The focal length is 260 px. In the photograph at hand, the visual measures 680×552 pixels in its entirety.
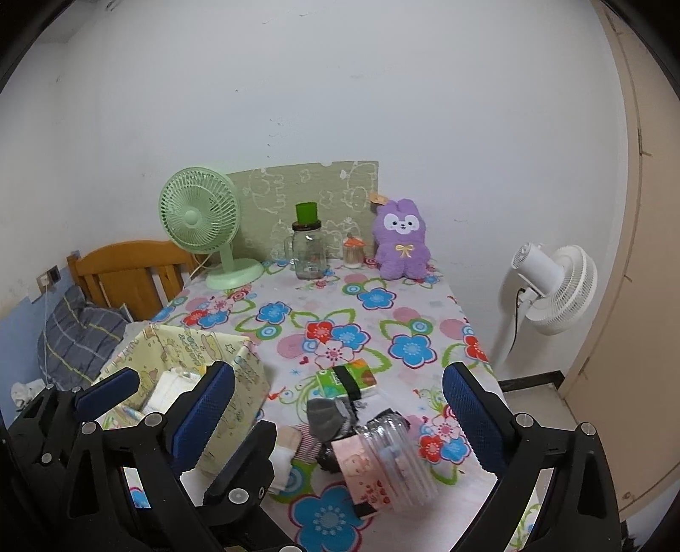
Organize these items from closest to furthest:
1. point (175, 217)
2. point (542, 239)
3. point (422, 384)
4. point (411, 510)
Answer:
point (411, 510), point (422, 384), point (175, 217), point (542, 239)

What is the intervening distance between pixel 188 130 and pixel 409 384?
87.9cm

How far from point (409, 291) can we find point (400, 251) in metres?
0.10

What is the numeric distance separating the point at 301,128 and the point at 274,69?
20.9 cm

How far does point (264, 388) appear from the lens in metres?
0.33

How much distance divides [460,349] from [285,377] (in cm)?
28.8

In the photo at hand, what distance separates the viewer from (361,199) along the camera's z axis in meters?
0.69

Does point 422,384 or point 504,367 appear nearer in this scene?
point 422,384

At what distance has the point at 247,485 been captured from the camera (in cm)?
6.6

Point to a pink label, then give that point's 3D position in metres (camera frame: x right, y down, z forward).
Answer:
(360, 467), at (0.022, 0.178, 0.220)

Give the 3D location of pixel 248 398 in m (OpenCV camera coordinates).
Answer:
(-0.108, 0.129, 0.284)

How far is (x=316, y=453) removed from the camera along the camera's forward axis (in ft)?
0.86

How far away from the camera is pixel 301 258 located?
0.63 meters

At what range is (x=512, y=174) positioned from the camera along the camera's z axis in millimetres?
602

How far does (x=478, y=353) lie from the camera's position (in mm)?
385

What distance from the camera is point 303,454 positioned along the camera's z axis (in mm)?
260

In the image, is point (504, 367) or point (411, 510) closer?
point (411, 510)

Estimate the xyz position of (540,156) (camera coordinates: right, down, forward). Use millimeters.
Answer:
(638, -425, 553)
